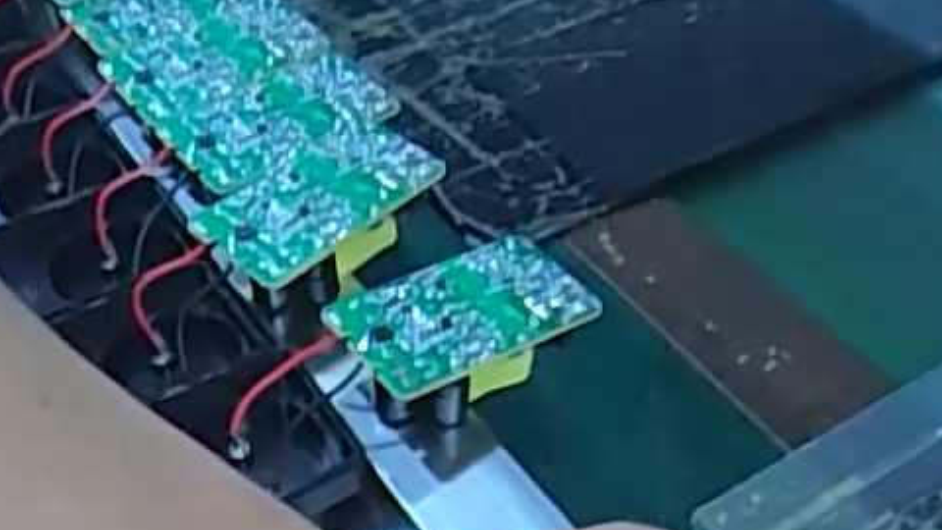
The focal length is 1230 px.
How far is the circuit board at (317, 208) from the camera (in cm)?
33.5
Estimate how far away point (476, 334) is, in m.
0.301
